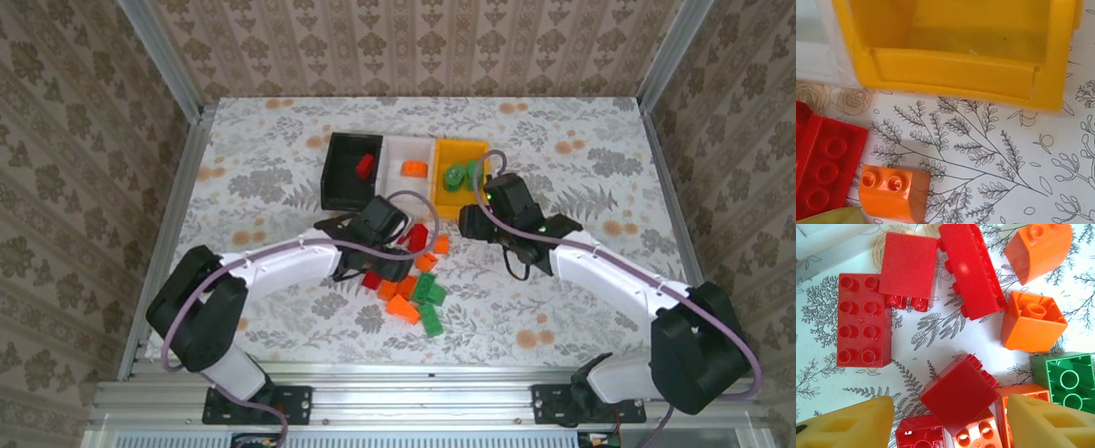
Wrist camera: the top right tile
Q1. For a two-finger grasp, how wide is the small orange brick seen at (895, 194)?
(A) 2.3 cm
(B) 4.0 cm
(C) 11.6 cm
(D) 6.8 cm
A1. B

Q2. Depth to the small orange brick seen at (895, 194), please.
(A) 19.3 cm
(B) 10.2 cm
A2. A

